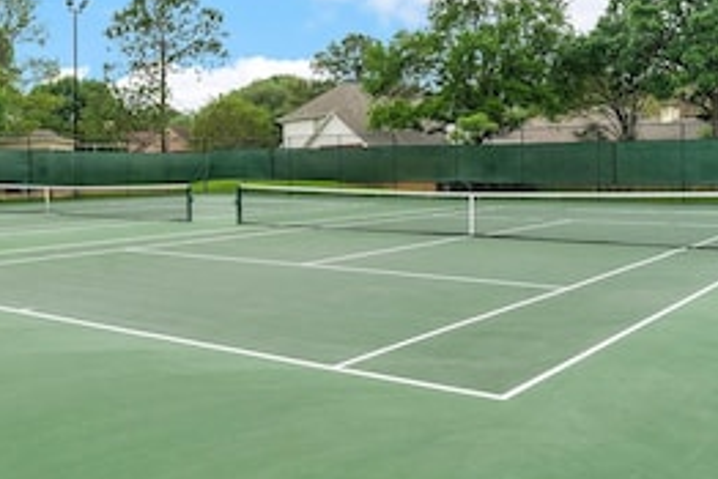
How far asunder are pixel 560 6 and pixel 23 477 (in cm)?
3556

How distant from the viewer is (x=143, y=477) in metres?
3.65

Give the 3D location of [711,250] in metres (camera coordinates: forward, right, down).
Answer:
(14.03, 5.10, 0.08)

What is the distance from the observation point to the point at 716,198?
2797cm

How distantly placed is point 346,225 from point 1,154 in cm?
1550

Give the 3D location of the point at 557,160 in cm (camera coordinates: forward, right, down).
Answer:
(2952, 626, -270)

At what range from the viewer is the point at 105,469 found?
3.73 metres

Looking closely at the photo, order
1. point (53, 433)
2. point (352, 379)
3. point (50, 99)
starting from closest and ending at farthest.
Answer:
point (53, 433), point (352, 379), point (50, 99)

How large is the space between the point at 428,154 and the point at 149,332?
1006 inches

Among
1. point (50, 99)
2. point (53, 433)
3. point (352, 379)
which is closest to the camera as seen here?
point (53, 433)

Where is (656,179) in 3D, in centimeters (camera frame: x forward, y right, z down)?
(2834, 886, -198)

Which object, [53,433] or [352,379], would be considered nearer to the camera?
[53,433]

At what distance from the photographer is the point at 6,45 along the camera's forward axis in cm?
5287

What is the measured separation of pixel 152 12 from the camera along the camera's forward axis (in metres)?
47.7

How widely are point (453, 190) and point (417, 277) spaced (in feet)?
70.4

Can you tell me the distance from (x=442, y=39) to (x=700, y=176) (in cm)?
1291

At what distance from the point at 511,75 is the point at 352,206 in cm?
1433

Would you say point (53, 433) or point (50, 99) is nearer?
point (53, 433)

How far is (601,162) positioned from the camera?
28947 mm

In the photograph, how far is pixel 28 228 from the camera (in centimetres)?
1647

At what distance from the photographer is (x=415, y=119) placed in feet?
124

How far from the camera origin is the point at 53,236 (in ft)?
48.4
